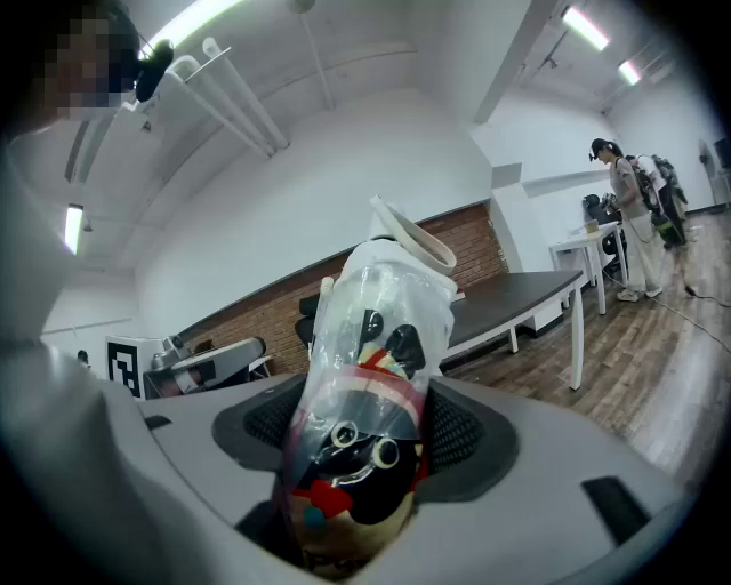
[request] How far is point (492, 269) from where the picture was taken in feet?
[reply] The depth of point (492, 269) is 4.8 feet.
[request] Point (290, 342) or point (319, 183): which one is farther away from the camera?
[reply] As for point (290, 342) and point (319, 183), the farther away is point (290, 342).
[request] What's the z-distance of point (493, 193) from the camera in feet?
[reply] The range from the camera to point (493, 193) is 4.1 feet.
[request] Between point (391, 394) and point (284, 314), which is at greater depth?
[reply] Depth comparison of point (391, 394) and point (284, 314): the farther is point (284, 314).
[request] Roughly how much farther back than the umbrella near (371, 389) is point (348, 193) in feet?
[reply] Taking the umbrella near (371, 389) as the reference, point (348, 193) is farther away by 4.5 feet.
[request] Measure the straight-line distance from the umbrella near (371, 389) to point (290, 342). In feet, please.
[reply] The 3D distance between the umbrella near (371, 389) and point (290, 342) comes to 6.1 feet.
